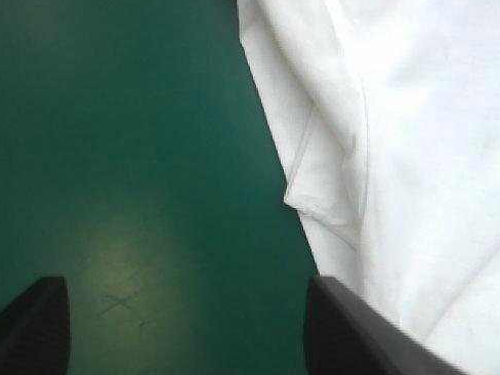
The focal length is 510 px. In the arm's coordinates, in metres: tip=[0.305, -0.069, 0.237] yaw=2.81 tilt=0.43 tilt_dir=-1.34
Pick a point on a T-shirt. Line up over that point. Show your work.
T-shirt: pixel (381, 59)
Going straight down, the gripper lands at: (258, 232)
Gap right in the picture ≈ 0.064 m
Gap up in the picture ≈ 0.087 m
Picture right, in the arm's axes = (cos(yaw), sin(yaw)) = (cos(2.81), sin(2.81)) = (-0.946, 0.326)
Picture up, in the arm's axes = (-sin(yaw), cos(yaw)) = (-0.326, -0.946)
Move = gap right · picture right + gap up · picture up = 0.064 · (-0.946, 0.326) + 0.087 · (-0.326, -0.946) = (-0.089, -0.061) m
New position = tip + move = (0.305, -0.069) + (-0.089, -0.061) = (0.216, -0.130) m
Length of the move = √((-0.089)² + (-0.061)²) = 0.108 m
Lined up before the move (within 0.02 m)? 0.108 ≥ 0.02, so no
